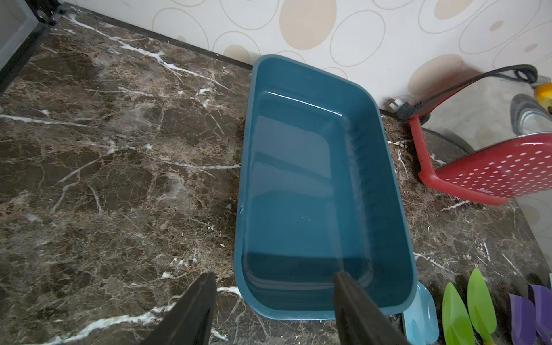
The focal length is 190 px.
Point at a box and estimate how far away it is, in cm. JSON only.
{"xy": [299, 194], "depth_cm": 32.1}
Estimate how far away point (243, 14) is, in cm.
35.4
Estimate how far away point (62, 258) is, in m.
0.204
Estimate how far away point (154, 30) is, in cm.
37.3
